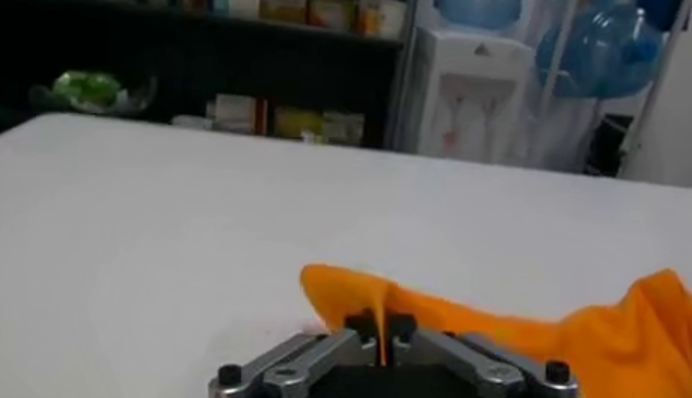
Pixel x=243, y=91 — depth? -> Roughly 71.6 in from the viewpoint.
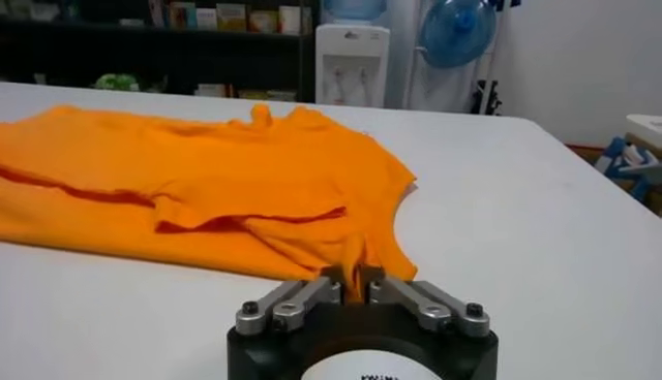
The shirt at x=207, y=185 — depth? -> Roughly 12.5 in from the viewpoint.
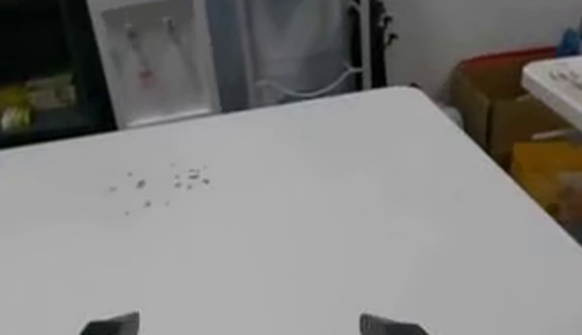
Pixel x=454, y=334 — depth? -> Roughly 14.8 in from the viewpoint.
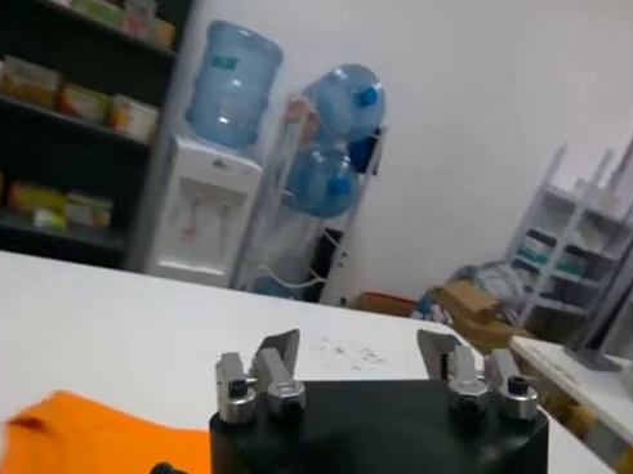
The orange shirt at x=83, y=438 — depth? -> Roughly 13.7 in from the viewpoint.
